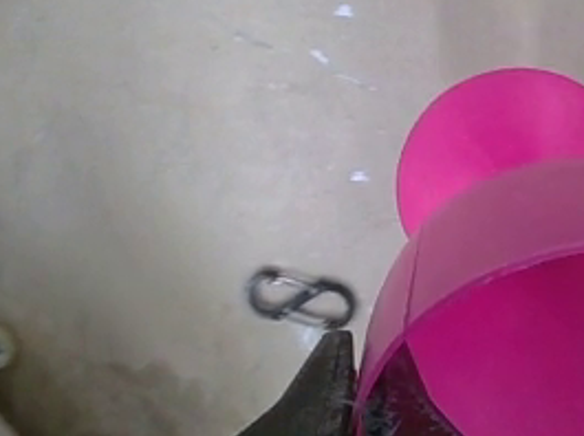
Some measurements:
range to point 322,434: 9.7 centimeters
3D dist point 234,199 to point 322,434: 30.4 centimeters
point 234,199 distance to camera: 39.8 centimeters
point 188,408 depth: 44.4 centimeters
true distance point 217,219 to point 358,236: 6.6 centimeters
point 358,236 z-depth: 38.7 centimeters
